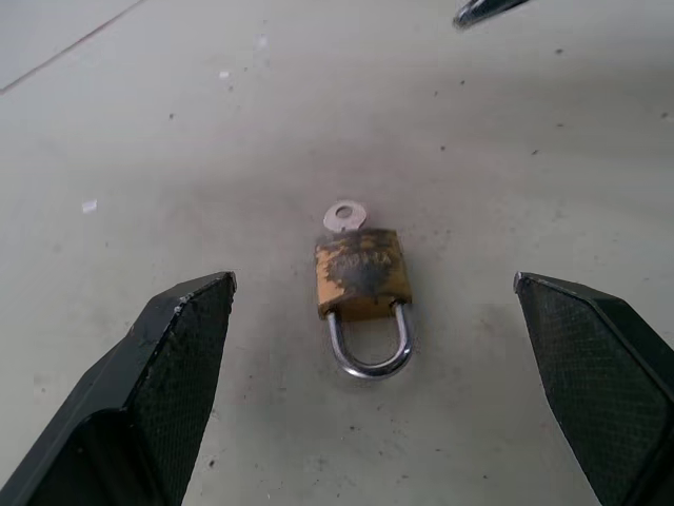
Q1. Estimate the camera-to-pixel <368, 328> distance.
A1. about 10.9 centimetres

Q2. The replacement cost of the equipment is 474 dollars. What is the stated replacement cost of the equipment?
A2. The stated replacement cost is 474 dollars.

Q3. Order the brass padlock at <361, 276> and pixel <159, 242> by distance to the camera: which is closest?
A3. the brass padlock at <361, 276>

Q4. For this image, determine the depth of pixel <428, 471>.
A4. about 8.6 centimetres

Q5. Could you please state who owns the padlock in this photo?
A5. The photo does not show who owns the padlock, so I cannot tell.

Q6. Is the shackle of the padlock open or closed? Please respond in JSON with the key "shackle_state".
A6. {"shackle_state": "closed"}

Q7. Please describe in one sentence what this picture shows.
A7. A worn, brass-coloured padlock with a key inserted lies on a grey, speckled surface between two dark gripper fingers.

